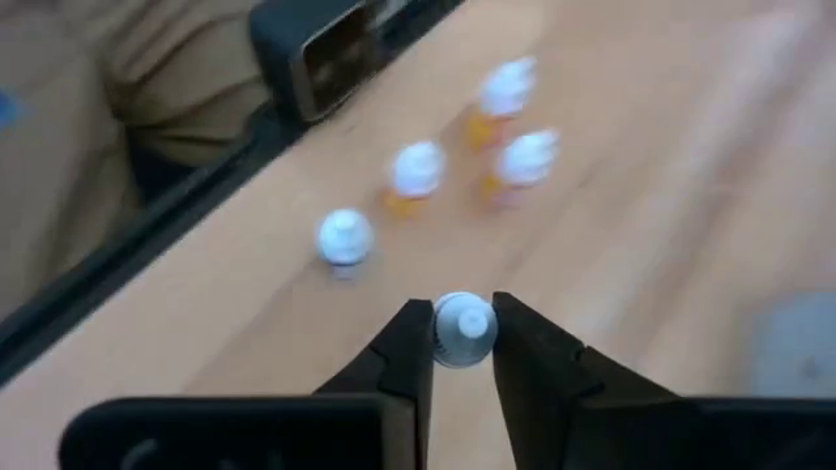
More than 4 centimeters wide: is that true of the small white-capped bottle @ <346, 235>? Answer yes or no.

no

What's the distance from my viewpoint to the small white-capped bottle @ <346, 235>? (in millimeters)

Maybe 140 millimeters.

